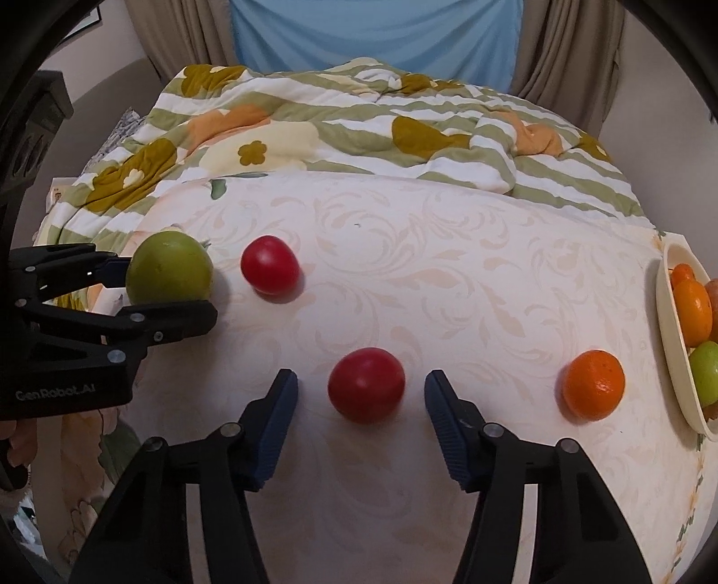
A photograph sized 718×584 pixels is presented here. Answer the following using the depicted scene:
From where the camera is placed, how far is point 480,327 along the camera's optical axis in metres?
0.137

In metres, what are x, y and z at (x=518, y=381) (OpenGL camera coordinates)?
(0.082, -0.038, -0.122)

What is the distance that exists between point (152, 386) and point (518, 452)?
0.597 feet

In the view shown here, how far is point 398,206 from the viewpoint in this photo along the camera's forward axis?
178 mm

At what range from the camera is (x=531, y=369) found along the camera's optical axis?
12.4 cm

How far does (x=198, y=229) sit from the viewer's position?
18.0cm

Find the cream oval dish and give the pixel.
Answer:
[669,337]

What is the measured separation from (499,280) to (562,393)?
77 mm

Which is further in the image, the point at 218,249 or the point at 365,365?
the point at 218,249

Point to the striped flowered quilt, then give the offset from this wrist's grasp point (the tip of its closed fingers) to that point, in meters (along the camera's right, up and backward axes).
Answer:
(359,117), offset (-0.002, 0.474, -0.397)

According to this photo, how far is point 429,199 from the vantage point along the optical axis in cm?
18.1

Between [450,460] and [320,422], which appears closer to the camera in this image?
[450,460]

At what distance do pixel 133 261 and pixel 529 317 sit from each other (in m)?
0.223

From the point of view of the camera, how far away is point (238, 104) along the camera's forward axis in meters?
0.528

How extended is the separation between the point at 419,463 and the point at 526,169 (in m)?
0.670

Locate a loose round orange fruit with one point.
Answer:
(593, 384)

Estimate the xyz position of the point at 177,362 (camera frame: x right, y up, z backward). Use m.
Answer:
(-0.107, -0.032, -0.133)

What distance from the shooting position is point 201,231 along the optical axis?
17.9 centimetres

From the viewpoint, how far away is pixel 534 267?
0.499 feet

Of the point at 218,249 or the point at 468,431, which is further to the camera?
the point at 218,249
